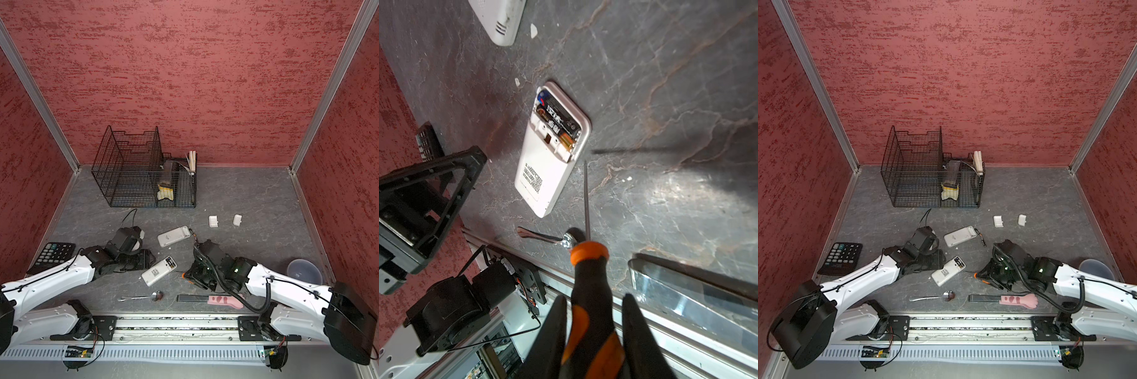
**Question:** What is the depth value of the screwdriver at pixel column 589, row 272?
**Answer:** about 95mm

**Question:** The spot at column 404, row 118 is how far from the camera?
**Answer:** about 585mm

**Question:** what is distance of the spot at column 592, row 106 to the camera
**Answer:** about 151mm

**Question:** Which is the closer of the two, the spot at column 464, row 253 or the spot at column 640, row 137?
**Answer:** the spot at column 640, row 137

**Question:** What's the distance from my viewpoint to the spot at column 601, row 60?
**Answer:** about 131mm

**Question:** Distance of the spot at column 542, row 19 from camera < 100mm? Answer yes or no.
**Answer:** no

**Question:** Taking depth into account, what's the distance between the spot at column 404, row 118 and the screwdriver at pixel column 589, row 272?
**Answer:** about 679mm

